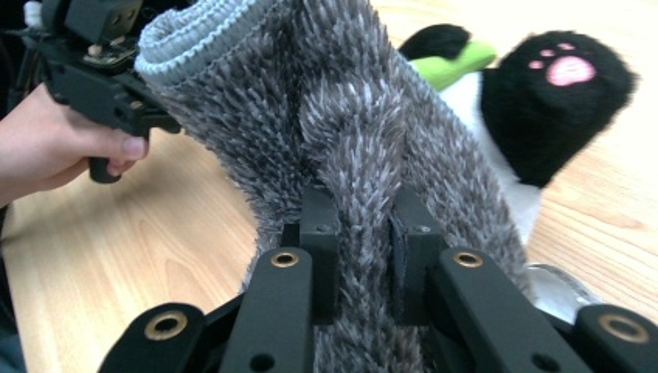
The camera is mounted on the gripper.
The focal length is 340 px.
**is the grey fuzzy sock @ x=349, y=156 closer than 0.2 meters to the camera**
Yes.

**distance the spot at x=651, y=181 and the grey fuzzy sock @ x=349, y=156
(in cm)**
~22.4 centimeters.

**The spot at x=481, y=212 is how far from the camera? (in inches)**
~4.0 inches.

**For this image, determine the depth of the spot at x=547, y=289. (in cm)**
~18.4 centimeters.

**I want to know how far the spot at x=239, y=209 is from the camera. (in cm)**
~28.0 centimeters.

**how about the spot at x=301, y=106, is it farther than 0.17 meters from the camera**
No.

